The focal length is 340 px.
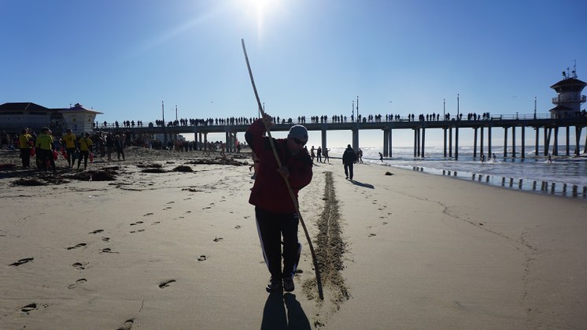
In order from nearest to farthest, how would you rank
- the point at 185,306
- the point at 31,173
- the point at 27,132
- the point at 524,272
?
the point at 185,306 → the point at 524,272 → the point at 31,173 → the point at 27,132

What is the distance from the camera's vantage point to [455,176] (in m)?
19.0

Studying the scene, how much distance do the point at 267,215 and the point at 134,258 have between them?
1.68 metres

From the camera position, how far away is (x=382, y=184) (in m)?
13.1

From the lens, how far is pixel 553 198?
10188mm

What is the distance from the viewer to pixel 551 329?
8.28 feet

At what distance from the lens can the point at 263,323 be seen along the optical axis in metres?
2.58

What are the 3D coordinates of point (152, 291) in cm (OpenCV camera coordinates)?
(-124, 110, 299)

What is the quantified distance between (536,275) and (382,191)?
23.3 ft

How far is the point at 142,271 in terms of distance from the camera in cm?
341

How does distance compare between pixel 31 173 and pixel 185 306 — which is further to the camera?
pixel 31 173

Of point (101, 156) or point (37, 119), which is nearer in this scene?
point (101, 156)

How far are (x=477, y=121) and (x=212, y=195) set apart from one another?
55.8 m

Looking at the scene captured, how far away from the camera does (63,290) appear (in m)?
2.92

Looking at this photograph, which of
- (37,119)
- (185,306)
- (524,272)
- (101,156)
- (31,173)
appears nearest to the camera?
(185,306)

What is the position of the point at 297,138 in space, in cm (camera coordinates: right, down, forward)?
(4, -25, 315)

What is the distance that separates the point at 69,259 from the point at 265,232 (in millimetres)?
2179

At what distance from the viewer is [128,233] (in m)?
4.67

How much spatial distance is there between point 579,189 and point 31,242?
16221mm

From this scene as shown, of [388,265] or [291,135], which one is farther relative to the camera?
[388,265]

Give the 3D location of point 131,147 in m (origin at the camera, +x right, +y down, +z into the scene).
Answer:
(-13.54, -1.45, 28.56)

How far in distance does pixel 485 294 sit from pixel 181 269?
292 centimetres

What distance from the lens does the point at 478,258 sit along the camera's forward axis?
4.13 metres
